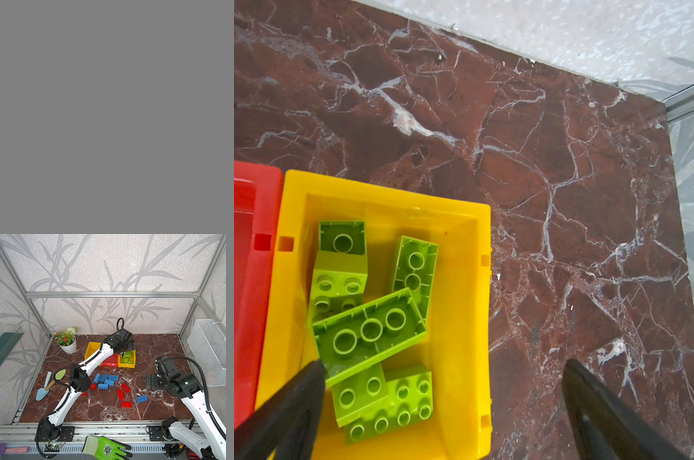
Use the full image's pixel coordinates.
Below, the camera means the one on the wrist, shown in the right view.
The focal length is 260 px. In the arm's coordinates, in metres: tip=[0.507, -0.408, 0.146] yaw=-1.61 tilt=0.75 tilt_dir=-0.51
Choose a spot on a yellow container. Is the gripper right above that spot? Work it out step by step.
Yellow container: pixel (468, 304)
Spot straight below the gripper: (393, 338)
Error right in the image ≈ 0.045 m
Error up in the image ≈ 0.019 m
Image right, in the arm's axes = (cos(yaw), sin(yaw)) = (cos(-1.61), sin(-1.61)) = (-0.039, -0.999)
Image up, in the arm's axes = (-sin(yaw), cos(yaw)) = (0.999, -0.039)
Move = error right · image right + error up · image up = 0.045 · (-0.039, -0.999) + 0.019 · (0.999, -0.039) = (0.017, -0.046) m
Goal = tip + move = (0.507, -0.408) + (0.017, -0.046) = (0.524, -0.454) m
Length of the move = √(0.017² + (-0.046)²) = 0.049 m
Lined up (within 0.02 m)? 0.049 ≥ 0.02, so no
